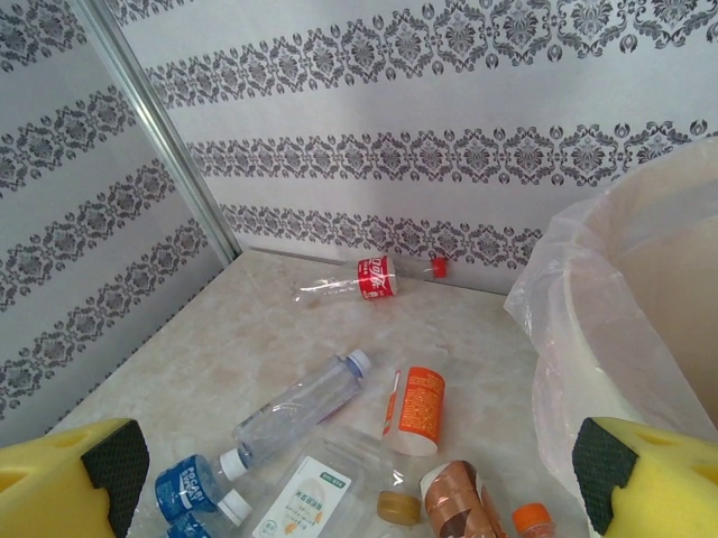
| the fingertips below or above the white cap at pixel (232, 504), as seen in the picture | Above |
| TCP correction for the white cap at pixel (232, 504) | Left 13.2cm, then down 34.6cm |
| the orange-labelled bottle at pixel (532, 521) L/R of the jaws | Right |
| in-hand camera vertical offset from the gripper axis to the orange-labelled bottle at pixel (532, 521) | Down 26.8cm |
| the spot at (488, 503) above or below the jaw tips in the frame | Below |
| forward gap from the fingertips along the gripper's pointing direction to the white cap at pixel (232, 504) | 24.0cm |
